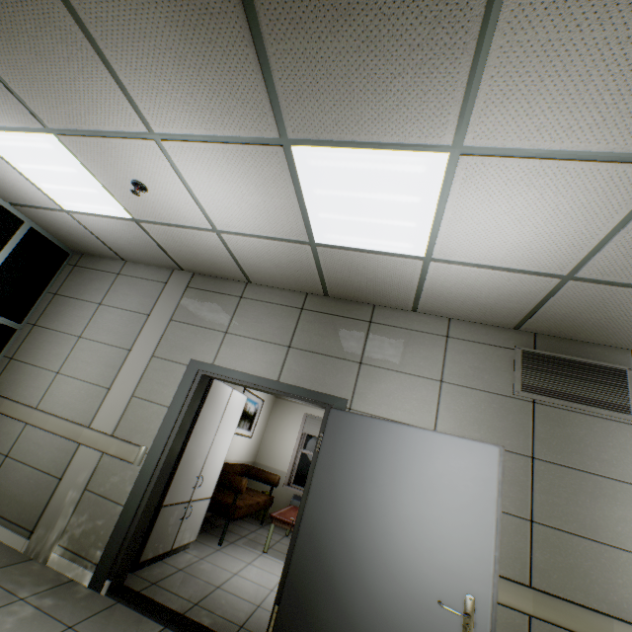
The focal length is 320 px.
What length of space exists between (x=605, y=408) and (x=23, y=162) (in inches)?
228

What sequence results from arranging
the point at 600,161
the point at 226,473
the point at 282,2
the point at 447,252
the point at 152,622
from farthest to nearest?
the point at 226,473 > the point at 152,622 > the point at 447,252 > the point at 600,161 > the point at 282,2

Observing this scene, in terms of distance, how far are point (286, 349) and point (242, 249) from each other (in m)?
1.18

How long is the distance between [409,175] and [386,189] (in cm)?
18

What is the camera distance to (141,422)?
3.46 m

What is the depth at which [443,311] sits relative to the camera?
3.29 m

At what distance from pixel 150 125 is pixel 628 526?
182 inches

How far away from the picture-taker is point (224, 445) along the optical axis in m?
4.64

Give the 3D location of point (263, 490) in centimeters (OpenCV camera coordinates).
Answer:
(-126, 415, 752)

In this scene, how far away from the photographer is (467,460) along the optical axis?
95.6 inches

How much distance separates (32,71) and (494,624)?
4.61m

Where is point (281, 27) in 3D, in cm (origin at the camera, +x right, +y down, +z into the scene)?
(-15, -131, 143)

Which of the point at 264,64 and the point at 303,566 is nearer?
the point at 264,64

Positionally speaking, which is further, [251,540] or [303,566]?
[251,540]

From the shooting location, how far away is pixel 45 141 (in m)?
2.62

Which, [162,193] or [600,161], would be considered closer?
[600,161]

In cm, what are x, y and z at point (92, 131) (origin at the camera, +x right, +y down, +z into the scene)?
(-169, -139, 238)

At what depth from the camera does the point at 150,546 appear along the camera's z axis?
3.42 meters

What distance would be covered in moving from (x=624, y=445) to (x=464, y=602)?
1.92 metres

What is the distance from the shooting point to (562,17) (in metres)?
1.16

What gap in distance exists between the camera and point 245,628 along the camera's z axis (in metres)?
2.94

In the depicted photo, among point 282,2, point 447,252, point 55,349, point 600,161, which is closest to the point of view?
point 282,2

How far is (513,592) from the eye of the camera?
236 centimetres
